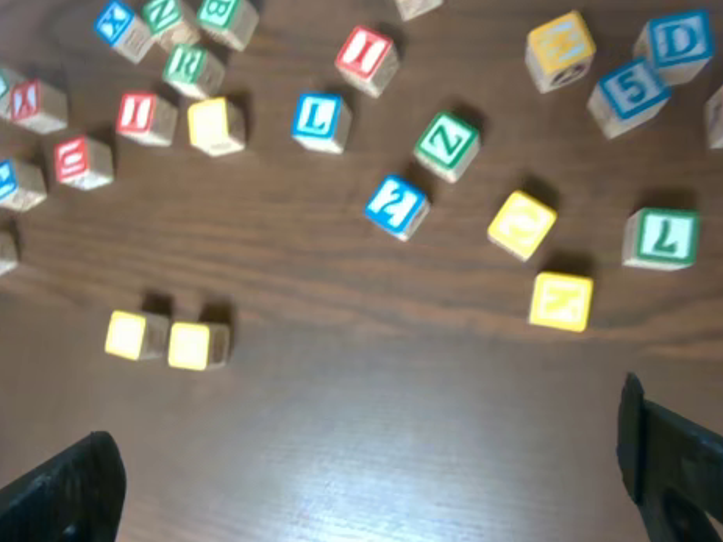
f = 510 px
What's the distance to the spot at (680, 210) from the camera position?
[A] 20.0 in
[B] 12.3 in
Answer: [B]
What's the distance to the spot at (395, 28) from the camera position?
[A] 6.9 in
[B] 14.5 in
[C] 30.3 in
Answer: [B]
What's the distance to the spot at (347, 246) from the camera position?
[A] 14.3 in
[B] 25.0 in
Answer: [A]
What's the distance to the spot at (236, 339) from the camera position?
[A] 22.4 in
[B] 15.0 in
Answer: [B]
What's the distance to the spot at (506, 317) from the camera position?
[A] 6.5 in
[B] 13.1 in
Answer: [B]
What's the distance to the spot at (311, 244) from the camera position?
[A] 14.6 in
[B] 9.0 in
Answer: [A]
